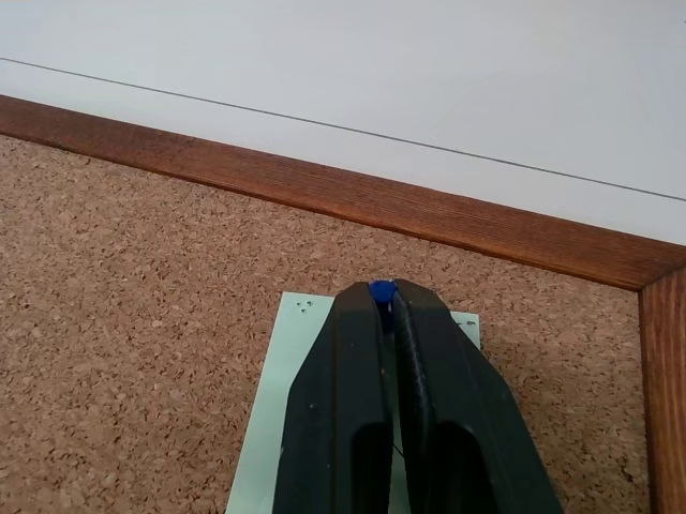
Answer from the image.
farthest of pixel <431, 376> and pixel <672, 291>:
pixel <672, 291>
estimated depth of pixel <165, 178>:
13.8 centimeters
closer to viewer pixel <252, 382> vs pixel <479, 223>:
pixel <252, 382>
